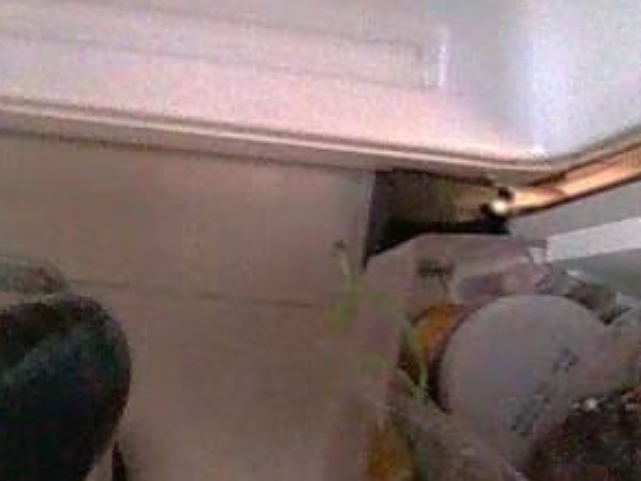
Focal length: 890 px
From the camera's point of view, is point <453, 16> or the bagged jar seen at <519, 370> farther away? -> point <453, 16>
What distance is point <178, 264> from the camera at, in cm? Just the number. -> 55.3
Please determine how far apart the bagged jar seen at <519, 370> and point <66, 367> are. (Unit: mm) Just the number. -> 269
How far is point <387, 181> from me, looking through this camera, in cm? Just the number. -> 55.0
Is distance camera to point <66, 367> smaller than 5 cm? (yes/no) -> no
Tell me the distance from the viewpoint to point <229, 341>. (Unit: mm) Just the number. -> 557
